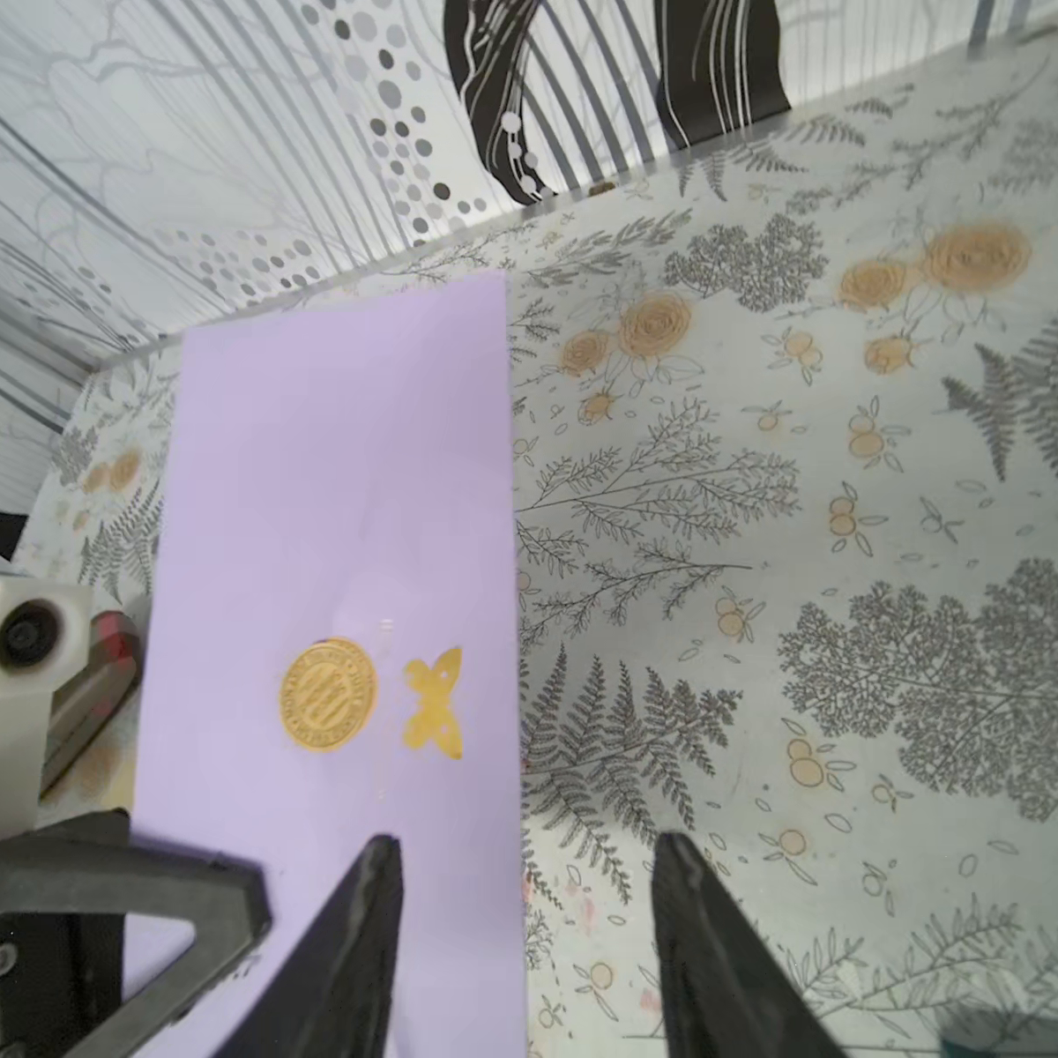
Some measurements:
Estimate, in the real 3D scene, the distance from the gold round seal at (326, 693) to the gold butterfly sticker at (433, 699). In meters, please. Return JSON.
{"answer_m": 0.030}
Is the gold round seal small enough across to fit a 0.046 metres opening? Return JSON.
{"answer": true}
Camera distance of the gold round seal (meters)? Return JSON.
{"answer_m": 0.153}
